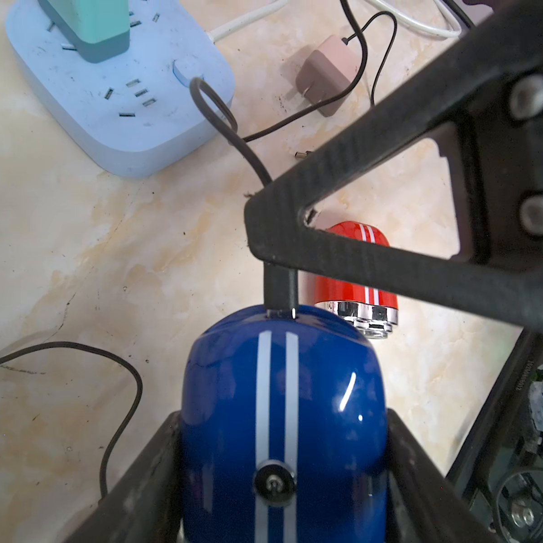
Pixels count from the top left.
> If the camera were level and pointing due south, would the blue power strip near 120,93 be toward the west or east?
east
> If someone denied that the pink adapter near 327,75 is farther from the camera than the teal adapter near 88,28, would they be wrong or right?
wrong
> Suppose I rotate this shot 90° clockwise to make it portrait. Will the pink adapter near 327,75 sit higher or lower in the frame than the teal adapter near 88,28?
lower
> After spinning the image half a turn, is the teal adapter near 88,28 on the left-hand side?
no
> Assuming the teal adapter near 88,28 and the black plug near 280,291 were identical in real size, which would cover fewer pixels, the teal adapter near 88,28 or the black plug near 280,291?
the teal adapter
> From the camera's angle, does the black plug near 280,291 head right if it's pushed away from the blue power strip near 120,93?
yes
